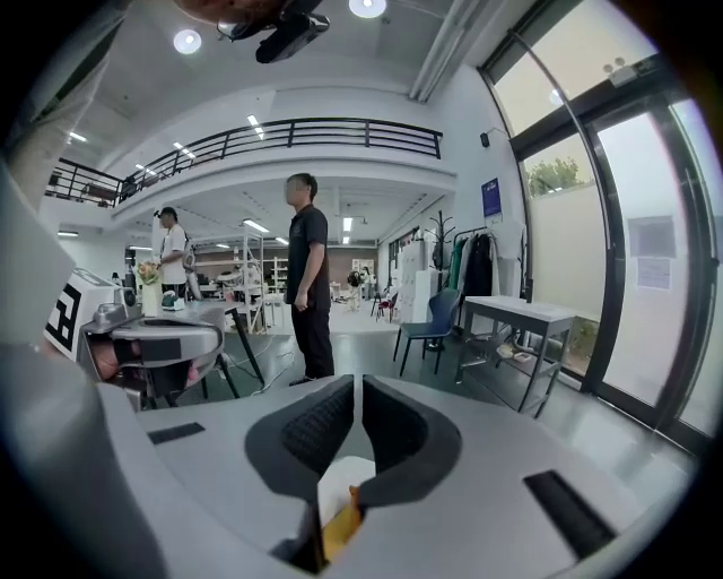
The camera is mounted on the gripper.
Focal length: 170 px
How much more depth does point (252, 278) have than point (467, 212)? In meters, please.
=> 0.59 m.
Does point (419, 222) fall at a range of less than 8.1 m from the camera? Answer yes or no.
=> Yes.
what depth is point (236, 210) at
In meters, please.
=> 3.41 m.
When you look at this photo, can you tell me which of the two, point (440, 379) or point (251, 183), is positioned farther away from the camera that took it?
=> Point (251, 183).
Where along the depth axis is point (351, 150), counting from the camera? In meters, please.
=> 1.98 m.
